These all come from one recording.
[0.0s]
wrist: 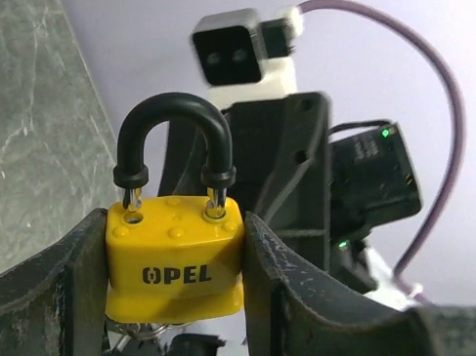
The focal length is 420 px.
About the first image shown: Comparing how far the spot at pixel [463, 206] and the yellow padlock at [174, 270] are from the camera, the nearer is the yellow padlock at [174, 270].
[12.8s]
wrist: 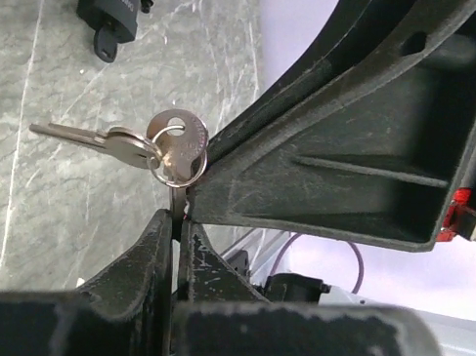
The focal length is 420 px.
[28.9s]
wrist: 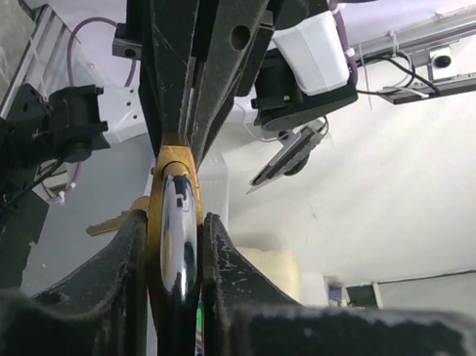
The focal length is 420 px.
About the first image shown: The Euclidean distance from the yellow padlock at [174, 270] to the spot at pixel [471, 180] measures 0.664 meters.
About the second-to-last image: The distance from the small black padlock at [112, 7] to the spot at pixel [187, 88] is 0.162 meters.
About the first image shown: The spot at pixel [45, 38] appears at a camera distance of 0.603 meters.
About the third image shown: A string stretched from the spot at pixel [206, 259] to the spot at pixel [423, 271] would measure 2.641 meters.
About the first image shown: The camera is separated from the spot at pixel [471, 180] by 0.675 meters.
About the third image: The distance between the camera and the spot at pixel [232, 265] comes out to 0.095 meters.
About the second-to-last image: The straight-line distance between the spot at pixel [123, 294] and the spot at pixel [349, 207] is 0.089 meters.
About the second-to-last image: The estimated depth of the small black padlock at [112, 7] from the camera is 0.337 meters.
